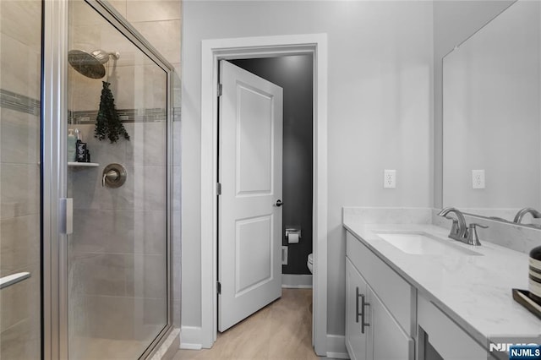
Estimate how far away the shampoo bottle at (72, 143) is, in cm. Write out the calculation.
Endpoints: (72, 129), (72, 162)
True size ≈ 13.3 cm
Size in the image = 162 − 129 = 33 px
Focal length ≈ 250 px
Distance from the camera = focal length × true size / size in the image = 250 × 13.3 / 33 = 100.8 cm
